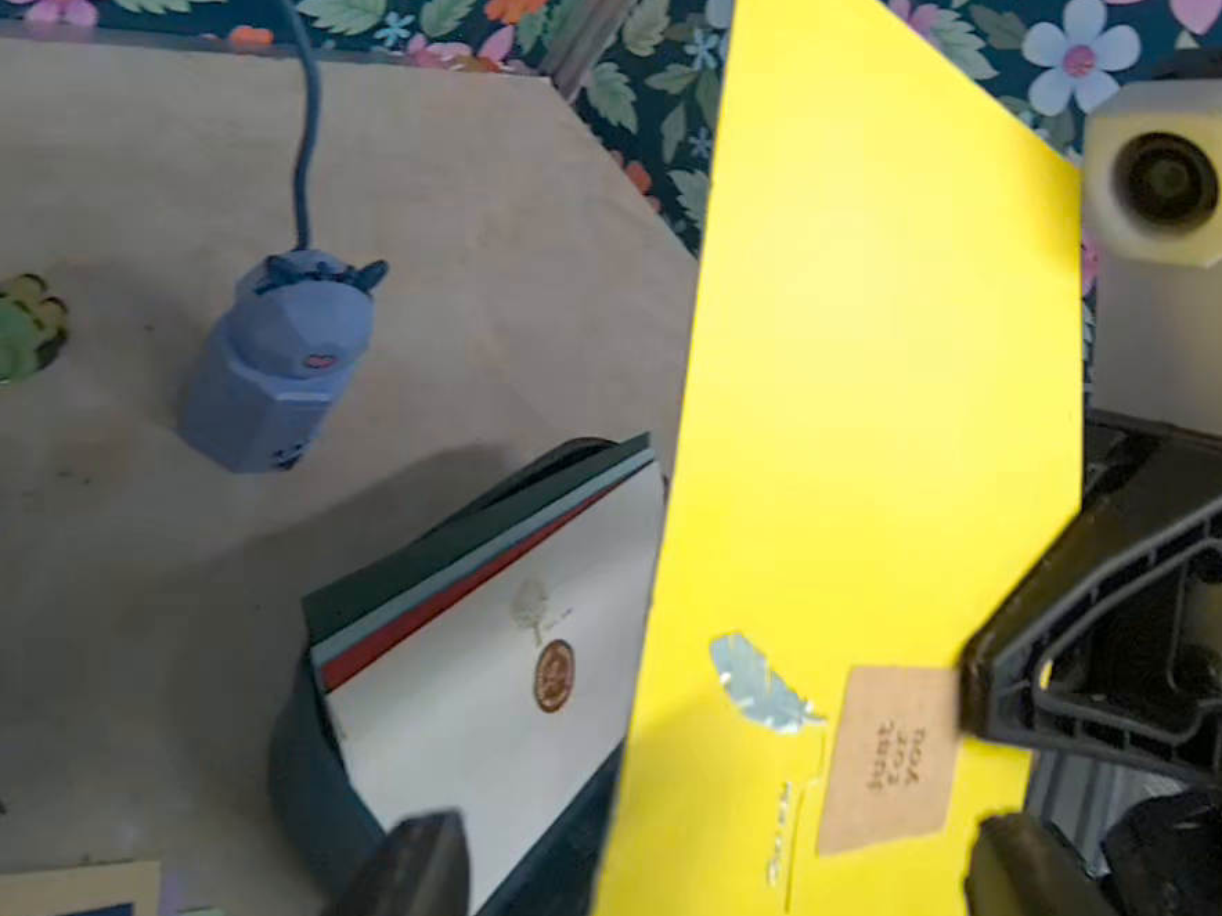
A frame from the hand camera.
physical length of the small light-blue toy near (291, 336) ... 105 mm
distance camera to the smooth yellow envelope near (880, 388) ... 148 mm
dist the small light-blue toy near (291, 336) to the smooth yellow envelope near (880, 388) ... 319 mm
